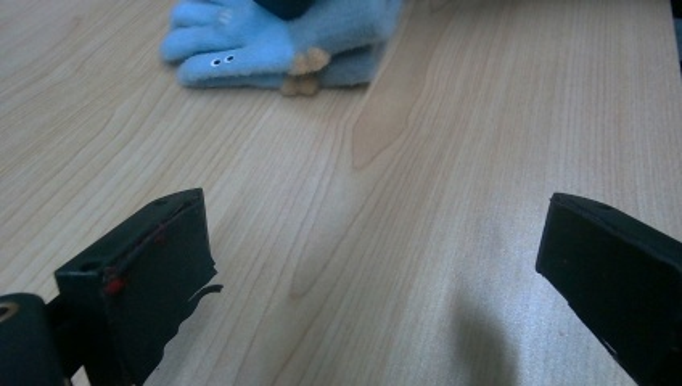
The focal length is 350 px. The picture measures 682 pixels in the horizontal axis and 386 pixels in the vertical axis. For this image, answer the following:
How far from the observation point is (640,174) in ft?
0.455

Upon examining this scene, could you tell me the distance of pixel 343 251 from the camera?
0.419 ft

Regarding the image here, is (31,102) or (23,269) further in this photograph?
(31,102)

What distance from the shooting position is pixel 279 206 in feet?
0.460

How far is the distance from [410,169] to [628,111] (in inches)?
4.17

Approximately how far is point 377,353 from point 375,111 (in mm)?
107

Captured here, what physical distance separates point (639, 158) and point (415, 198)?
95mm

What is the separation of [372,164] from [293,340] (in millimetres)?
76

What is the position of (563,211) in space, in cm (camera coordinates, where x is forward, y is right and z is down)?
(8.0, 5.2, 0.4)

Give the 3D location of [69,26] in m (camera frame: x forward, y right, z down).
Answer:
(0.230, -0.180, -0.111)

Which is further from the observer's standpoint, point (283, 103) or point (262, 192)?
point (283, 103)

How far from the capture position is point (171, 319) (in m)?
0.073

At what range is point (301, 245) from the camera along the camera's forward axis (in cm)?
13.0

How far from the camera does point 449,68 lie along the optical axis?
0.182 meters

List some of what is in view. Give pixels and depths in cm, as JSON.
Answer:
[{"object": "glove", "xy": [274, 49], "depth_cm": 16.6}]

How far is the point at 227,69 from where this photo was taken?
6.80 inches

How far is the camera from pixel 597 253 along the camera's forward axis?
0.237 ft

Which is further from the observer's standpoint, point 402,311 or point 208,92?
point 208,92
